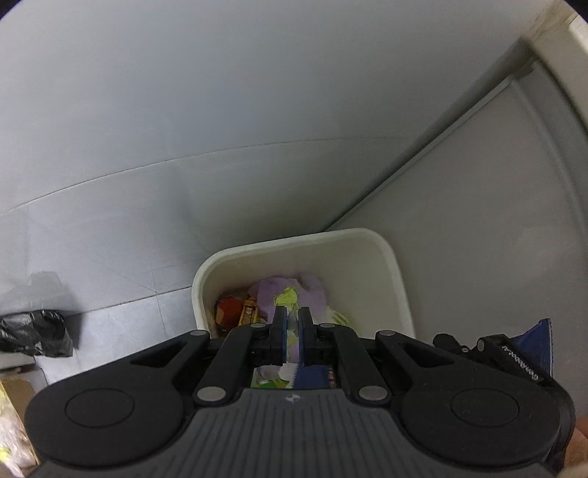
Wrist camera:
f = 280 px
Query: Could you estimate how far point (445,250) is from the camera? (in inches)
Result: 9.2
Query: For this image, determine the depth of point (206,341). (in inches)
Result: 3.4
Query: How far back from the lens is point (481,100)? (in inches)
Result: 5.7
Query: Distance of point (429,186) relative to point (477,142)? (in inches)
Result: 2.8
Query: Roughly how far is point (100,327) from point (403,345) in the actual scene? (in inches)
Result: 29.0
Query: For point (403,345) and point (429,186), whose distance to the camera is larger?
Result: point (429,186)
